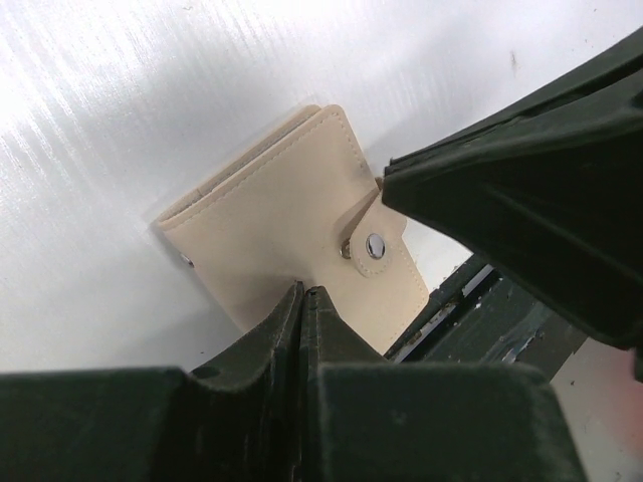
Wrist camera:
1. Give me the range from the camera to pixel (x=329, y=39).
154 millimeters
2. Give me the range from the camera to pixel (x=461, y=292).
238 millimeters
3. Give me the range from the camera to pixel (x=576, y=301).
105 millimeters
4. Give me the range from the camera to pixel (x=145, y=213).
129 millimeters
